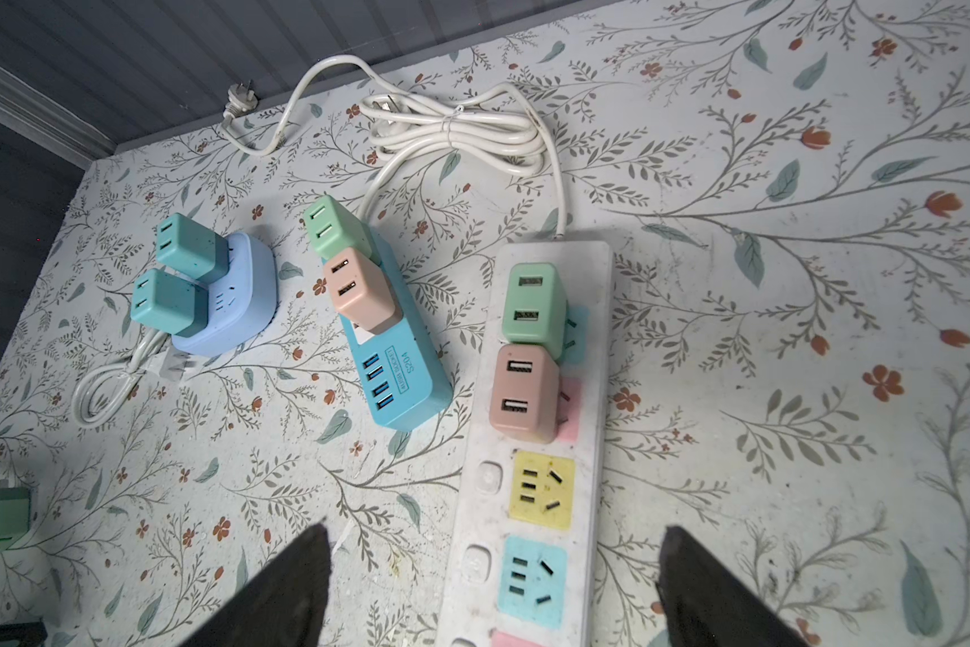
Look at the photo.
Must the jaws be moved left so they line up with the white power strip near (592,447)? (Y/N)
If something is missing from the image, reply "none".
N.
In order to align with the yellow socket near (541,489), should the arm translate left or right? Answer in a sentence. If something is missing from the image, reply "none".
Pretty sure it's right.
